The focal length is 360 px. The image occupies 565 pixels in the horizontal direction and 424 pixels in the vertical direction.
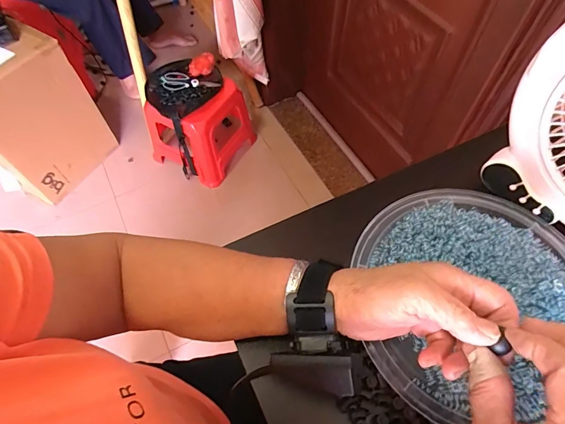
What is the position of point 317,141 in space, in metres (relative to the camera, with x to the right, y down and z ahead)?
(0.141, -0.287, 1.471)

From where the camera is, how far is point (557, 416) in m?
0.178

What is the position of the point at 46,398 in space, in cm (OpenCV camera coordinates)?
(-12.8, 10.1, 19.7)

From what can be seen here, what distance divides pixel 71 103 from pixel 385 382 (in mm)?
1349

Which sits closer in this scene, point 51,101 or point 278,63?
point 51,101

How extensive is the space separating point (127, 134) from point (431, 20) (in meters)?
1.186

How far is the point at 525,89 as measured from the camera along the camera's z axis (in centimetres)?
35.1

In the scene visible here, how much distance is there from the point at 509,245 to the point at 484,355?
0.165m

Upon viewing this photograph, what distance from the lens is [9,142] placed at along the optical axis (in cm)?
115.7

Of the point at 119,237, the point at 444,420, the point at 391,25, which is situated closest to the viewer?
the point at 444,420

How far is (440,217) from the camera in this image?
15.02 inches

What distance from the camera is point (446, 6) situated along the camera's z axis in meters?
0.797

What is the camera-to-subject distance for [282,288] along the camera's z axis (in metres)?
0.277

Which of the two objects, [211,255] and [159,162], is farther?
[159,162]

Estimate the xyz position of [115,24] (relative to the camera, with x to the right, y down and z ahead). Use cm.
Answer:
(-58.7, -66.1, 127.5)

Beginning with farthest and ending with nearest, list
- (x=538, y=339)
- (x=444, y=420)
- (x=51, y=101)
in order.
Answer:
1. (x=51, y=101)
2. (x=444, y=420)
3. (x=538, y=339)

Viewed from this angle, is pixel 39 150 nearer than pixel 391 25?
No

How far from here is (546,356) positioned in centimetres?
19.6

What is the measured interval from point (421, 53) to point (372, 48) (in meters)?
0.209

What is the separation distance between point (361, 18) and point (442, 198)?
2.809 ft

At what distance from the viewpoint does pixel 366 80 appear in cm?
118.3

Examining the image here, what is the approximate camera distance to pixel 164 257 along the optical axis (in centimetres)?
31.7

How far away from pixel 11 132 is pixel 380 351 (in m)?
1.319
